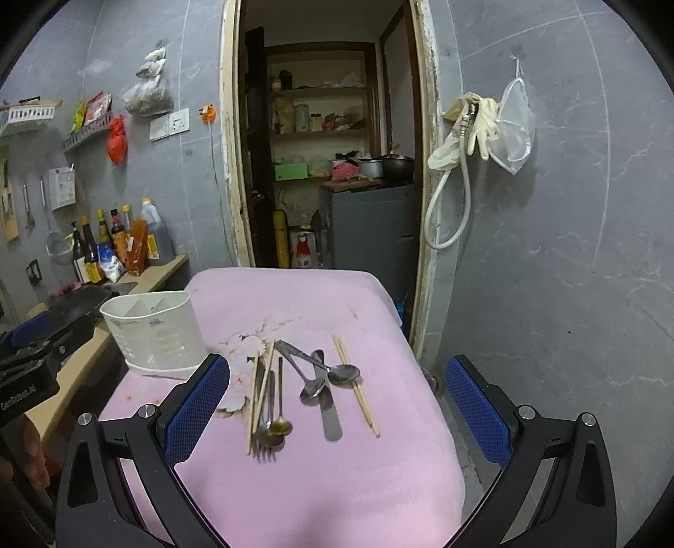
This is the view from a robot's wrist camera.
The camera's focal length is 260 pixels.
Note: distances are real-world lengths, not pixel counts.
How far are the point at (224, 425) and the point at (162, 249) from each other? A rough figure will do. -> Just about 76 centimeters.
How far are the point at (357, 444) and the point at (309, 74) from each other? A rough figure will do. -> Just about 238 centimeters.
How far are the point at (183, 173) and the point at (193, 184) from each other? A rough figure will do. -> Just about 6 centimeters.
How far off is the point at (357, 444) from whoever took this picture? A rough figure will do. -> 25 centimeters or so.
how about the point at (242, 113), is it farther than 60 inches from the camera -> no
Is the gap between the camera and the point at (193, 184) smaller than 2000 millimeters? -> yes
